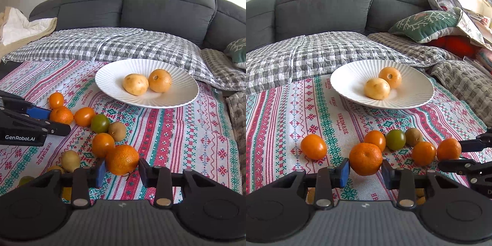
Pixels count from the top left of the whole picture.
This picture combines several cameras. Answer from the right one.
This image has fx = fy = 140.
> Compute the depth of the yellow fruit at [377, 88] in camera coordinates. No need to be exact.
10 inches
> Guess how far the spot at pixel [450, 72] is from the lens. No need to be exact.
14 inches
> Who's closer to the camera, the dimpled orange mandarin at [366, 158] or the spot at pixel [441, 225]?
the spot at pixel [441, 225]
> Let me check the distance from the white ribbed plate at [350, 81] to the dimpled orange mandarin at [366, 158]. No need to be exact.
8 inches
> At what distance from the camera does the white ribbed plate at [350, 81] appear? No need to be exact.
12 inches
